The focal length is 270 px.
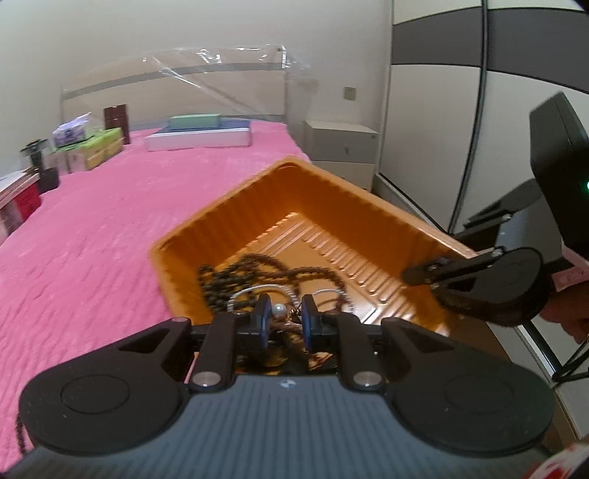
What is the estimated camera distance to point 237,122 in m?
0.988

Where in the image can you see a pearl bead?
[279,310]

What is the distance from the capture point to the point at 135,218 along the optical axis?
1.401ft

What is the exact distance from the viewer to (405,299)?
0.233 m

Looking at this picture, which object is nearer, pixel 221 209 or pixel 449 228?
pixel 221 209

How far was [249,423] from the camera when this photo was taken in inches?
1.80

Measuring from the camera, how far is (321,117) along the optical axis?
1697 mm

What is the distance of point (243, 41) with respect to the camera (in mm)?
1373

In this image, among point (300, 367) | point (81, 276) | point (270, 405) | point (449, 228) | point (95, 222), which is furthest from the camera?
point (449, 228)

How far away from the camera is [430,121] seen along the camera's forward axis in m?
1.212

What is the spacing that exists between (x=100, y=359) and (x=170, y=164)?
0.711 m

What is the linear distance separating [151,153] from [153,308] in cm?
69.5

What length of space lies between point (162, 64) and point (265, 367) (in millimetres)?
1780

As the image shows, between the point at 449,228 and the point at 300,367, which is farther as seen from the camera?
the point at 449,228

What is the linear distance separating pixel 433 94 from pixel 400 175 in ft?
1.942

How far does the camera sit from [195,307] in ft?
0.771

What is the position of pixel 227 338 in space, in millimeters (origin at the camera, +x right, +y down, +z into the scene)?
(-19, 33, 82)

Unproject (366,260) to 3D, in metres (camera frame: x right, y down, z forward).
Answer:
(0.081, 0.027, 0.275)
